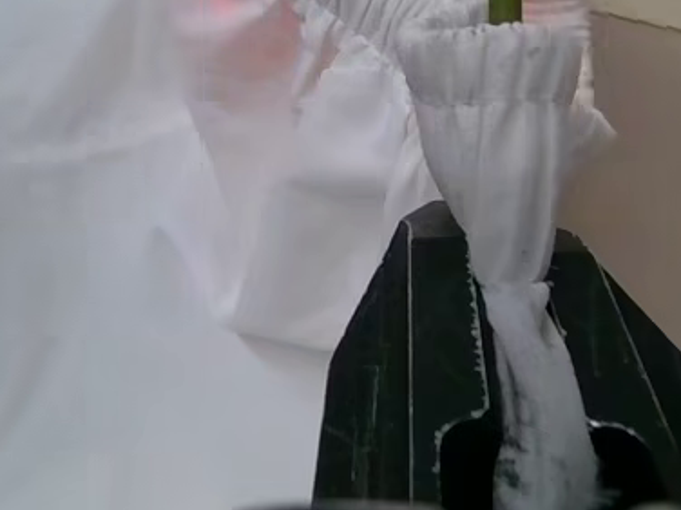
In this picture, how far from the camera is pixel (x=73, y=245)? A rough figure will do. Its depth is about 24 centimetres.
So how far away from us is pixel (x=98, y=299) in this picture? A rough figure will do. It's 23 centimetres away.
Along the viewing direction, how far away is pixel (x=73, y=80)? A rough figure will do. It's 26 centimetres away.
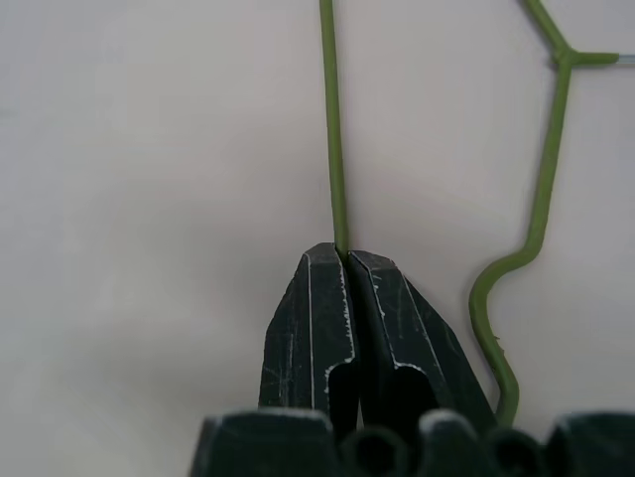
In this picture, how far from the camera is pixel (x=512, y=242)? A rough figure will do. Its depth is about 11 centimetres.
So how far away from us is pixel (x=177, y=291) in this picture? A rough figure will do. It's 10 centimetres away.
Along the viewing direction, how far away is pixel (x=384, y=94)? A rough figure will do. It's 12 centimetres away.
